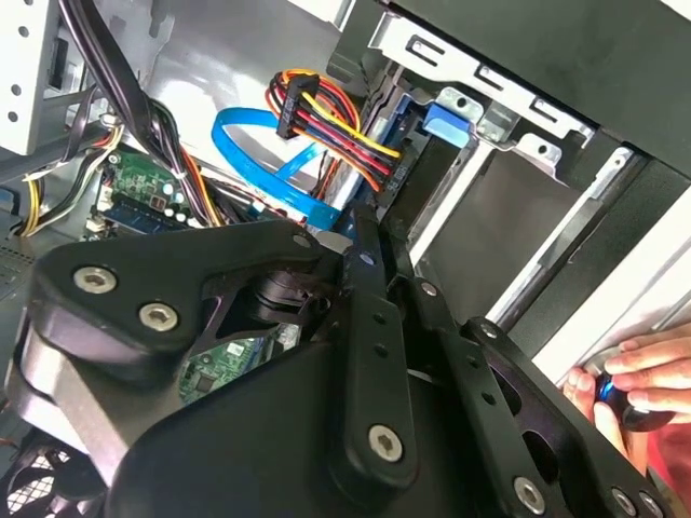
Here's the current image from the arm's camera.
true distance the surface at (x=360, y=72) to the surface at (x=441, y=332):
3.4 inches
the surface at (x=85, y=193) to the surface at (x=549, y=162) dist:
12.7 inches
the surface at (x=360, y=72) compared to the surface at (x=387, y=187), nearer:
the surface at (x=360, y=72)
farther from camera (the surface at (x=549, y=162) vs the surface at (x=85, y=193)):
the surface at (x=85, y=193)
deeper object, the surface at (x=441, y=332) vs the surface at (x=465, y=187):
the surface at (x=465, y=187)
